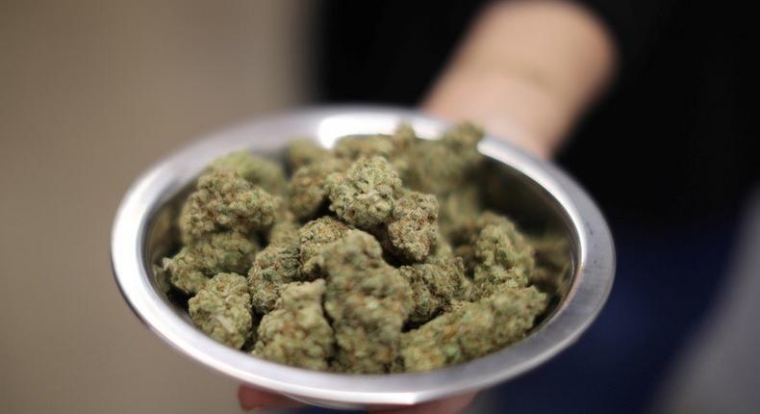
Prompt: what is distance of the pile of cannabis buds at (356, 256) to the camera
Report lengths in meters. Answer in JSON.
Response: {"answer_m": 0.312}

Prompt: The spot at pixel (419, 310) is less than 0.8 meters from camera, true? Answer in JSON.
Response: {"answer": true}

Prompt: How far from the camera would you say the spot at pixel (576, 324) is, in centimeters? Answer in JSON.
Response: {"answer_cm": 30.2}

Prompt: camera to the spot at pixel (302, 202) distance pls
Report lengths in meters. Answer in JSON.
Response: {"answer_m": 0.351}

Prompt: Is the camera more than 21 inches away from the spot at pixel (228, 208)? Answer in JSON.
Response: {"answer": false}

